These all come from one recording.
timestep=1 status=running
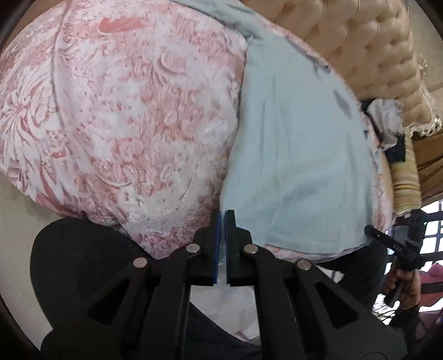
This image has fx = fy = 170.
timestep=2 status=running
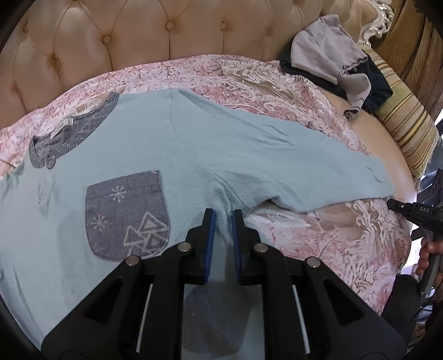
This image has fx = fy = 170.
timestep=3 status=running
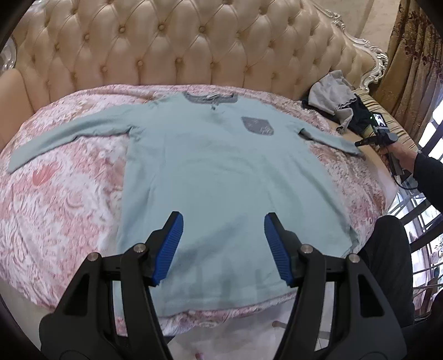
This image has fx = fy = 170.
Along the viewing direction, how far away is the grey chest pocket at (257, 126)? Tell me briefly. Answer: 0.381 m.
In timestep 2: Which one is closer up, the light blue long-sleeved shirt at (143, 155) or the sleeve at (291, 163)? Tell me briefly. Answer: The light blue long-sleeved shirt, I think.
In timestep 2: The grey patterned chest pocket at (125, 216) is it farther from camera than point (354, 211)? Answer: No
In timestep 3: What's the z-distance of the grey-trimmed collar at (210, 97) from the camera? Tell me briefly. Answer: 0.431 m, roughly.
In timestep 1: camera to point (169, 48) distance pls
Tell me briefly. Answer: The camera is 0.179 m from point (169, 48).
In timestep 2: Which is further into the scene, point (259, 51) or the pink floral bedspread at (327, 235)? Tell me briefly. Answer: It would be point (259, 51).
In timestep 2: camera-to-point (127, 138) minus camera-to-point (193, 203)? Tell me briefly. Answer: Estimated 0.025 m.
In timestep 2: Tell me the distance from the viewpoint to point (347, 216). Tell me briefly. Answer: Maybe 0.146 m.
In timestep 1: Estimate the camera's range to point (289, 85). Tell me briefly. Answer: The depth is 0.255 m.
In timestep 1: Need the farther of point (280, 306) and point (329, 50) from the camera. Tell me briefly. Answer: My answer is point (329, 50).
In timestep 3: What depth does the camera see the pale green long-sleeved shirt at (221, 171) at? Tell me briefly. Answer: It's about 0.269 m away.
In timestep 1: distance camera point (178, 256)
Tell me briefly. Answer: I'd estimate 0.077 m.
